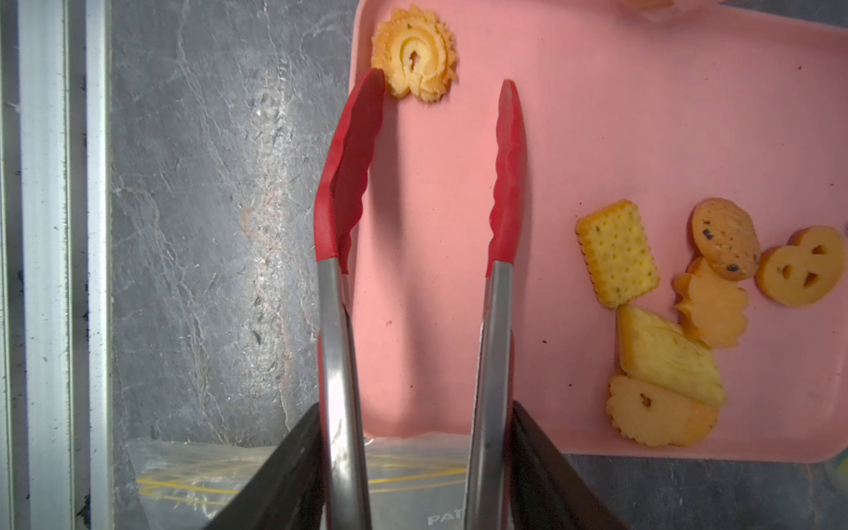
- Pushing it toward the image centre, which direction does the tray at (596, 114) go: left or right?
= left
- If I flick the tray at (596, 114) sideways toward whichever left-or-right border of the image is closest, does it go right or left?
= right
